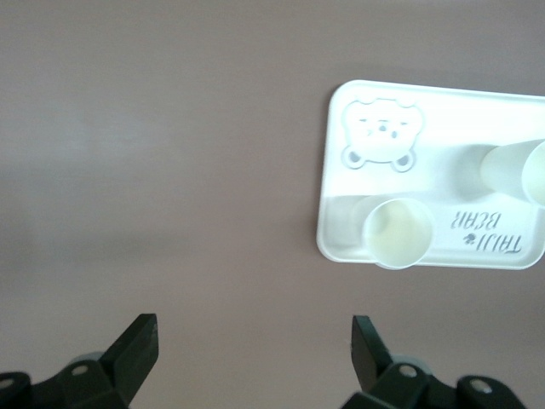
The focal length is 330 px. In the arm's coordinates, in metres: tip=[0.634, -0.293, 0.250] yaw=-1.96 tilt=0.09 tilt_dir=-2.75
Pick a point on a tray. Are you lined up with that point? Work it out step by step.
Tray: at (438, 132)
Going straight down, the gripper lands at: (254, 227)
Gap right in the image ≈ 0.232 m
Gap up in the image ≈ 0.112 m
Image right, in the arm's axes = (cos(yaw), sin(yaw)) = (cos(-1.96), sin(-1.96)) = (-0.379, -0.925)
Image up, in the arm's axes = (-sin(yaw), cos(yaw)) = (0.925, -0.379)
Move = gap right * image right + gap up * image up = 0.232 * (-0.379, -0.925) + 0.112 * (0.925, -0.379) = (0.016, -0.257) m
Goal = tip + move = (0.634, -0.293) + (0.016, -0.257) = (0.650, -0.550) m
Distance to move = sqrt(0.016^2 + (-0.257)^2) = 0.257 m
Lined up (within 0.02 m)? 0.257 >= 0.02, so no
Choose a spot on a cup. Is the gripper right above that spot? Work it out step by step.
Cup: at (512, 168)
Going straight down, the gripper lands at: (254, 227)
Gap right in the image ≈ 0.285 m
Gap up in the image ≈ 0.068 m
Image right, in the arm's axes = (cos(yaw), sin(yaw)) = (cos(-1.96), sin(-1.96)) = (-0.379, -0.925)
Image up, in the arm's axes = (-sin(yaw), cos(yaw)) = (0.925, -0.379)
Move = gap right * image right + gap up * image up = 0.285 * (-0.379, -0.925) + 0.068 * (0.925, -0.379) = (-0.045, -0.289) m
Goal = tip + move = (0.634, -0.293) + (-0.045, -0.289) = (0.589, -0.582) m
Distance to move = sqrt((-0.045)^2 + (-0.289)^2) = 0.292 m
Lined up (within 0.02 m)? 0.292 >= 0.02, so no
